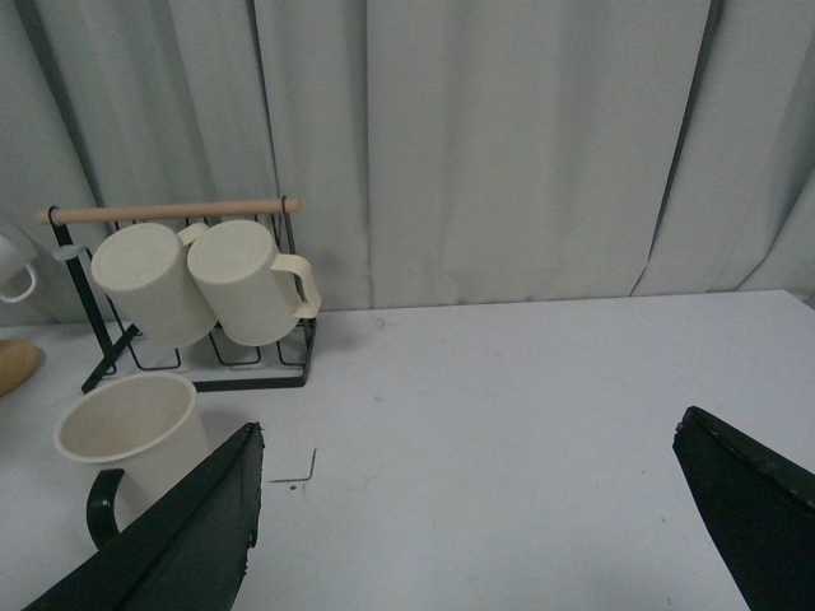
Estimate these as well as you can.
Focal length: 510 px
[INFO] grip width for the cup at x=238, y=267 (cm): 8.4
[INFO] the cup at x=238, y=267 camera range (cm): 42.2
